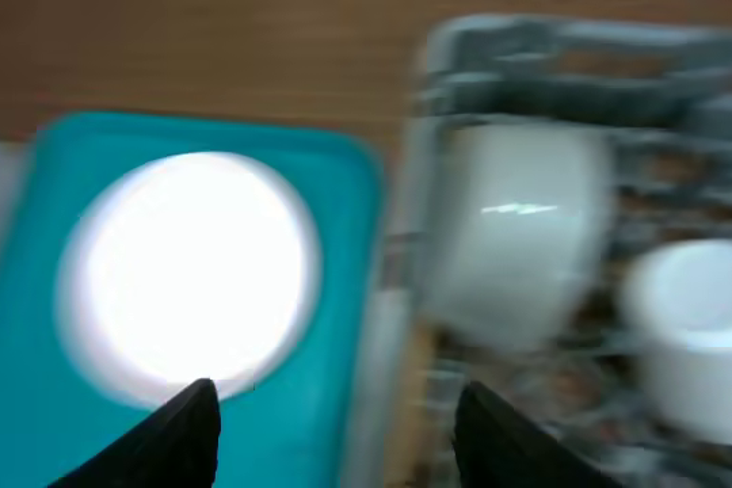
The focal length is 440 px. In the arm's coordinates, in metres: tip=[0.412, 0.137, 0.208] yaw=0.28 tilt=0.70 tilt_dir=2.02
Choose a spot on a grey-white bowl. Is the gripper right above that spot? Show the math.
Grey-white bowl: pixel (518, 237)
Where the gripper would land: (371, 381)
Error right in the image: about 0.061 m
Error up in the image: about 0.055 m
Image right, in the arm's axes = (cos(yaw), sin(yaw)) = (cos(0.28), sin(0.28)) = (0.961, 0.276)
Image up, in the arm's axes = (-sin(yaw), cos(yaw)) = (-0.276, 0.961)
Move = error right * image right + error up * image up = 0.061 * (0.961, 0.276) + 0.055 * (-0.276, 0.961) = (0.043, 0.070) m
Target = tip + move = (0.412, 0.137) + (0.043, 0.070) = (0.455, 0.207) m
Length of the move = sqrt(0.043^2 + 0.070^2) = 0.082 m
Lined up (within 0.02 m)? 0.082 >= 0.02, so no
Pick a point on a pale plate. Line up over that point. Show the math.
Pale plate: pixel (190, 277)
Where the gripper would land: (371, 381)
Error right in the image: about -0.141 m
Error up in the image: about 0.069 m
Image right, in the arm's axes = (cos(yaw), sin(yaw)) = (cos(0.28), sin(0.28)) = (0.961, 0.276)
Image up, in the arm's axes = (-sin(yaw), cos(yaw)) = (-0.276, 0.961)
Move = error right * image right + error up * image up = -0.141 * (0.961, 0.276) + 0.069 * (-0.276, 0.961) = (-0.155, 0.027) m
Target = tip + move = (0.412, 0.137) + (-0.155, 0.027) = (0.257, 0.164) m
Length of the move = sqrt((-0.155)^2 + 0.027^2) = 0.157 m
Already lined up (within 0.02 m)? 0.157 >= 0.02, so no
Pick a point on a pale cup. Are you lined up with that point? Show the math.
Pale cup: pixel (708, 332)
Where the gripper would land: (371, 381)
Error right in the image: about 0.139 m
Error up in the image: about 0.020 m
Image right, in the arm's axes = (cos(yaw), sin(yaw)) = (cos(0.28), sin(0.28)) = (0.961, 0.276)
Image up, in the arm's axes = (-sin(yaw), cos(yaw)) = (-0.276, 0.961)
Move = error right * image right + error up * image up = 0.139 * (0.961, 0.276) + 0.020 * (-0.276, 0.961) = (0.128, 0.058) m
Target = tip + move = (0.412, 0.137) + (0.128, 0.058) = (0.540, 0.195) m
Length of the move = sqrt(0.128^2 + 0.058^2) = 0.141 m
Lined up (within 0.02 m)? 0.141 >= 0.02, so no
